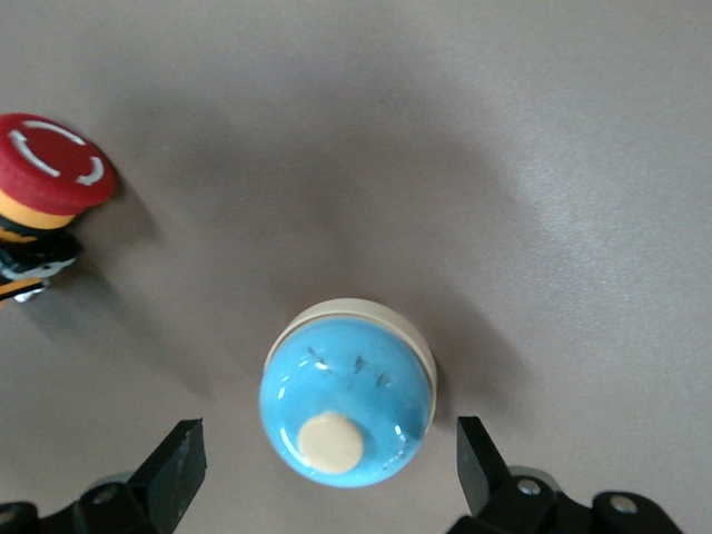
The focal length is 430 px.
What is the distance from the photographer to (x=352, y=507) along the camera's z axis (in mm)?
177

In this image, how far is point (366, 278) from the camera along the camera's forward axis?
154 millimetres

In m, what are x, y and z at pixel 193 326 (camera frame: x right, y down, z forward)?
(-0.066, 0.023, 0.170)

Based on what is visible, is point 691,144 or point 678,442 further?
point 678,442

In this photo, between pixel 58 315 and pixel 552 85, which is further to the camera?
pixel 58 315

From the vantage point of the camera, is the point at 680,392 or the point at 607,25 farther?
the point at 680,392

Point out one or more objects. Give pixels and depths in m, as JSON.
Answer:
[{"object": "push button", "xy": [47, 195], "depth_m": 0.135}]

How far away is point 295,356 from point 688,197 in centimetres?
13.0

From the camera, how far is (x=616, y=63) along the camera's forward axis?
127mm

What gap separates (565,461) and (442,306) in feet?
0.245

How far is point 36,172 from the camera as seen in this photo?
0.132m

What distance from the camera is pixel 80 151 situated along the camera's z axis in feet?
0.494

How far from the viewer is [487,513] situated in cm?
9.1

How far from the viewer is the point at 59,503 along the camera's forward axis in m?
0.204

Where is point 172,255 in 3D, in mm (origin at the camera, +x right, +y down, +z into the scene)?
(-71, -5, 165)

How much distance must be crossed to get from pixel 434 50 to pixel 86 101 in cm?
12.6

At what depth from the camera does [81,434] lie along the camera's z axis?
192 mm

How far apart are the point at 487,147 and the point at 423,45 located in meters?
0.038
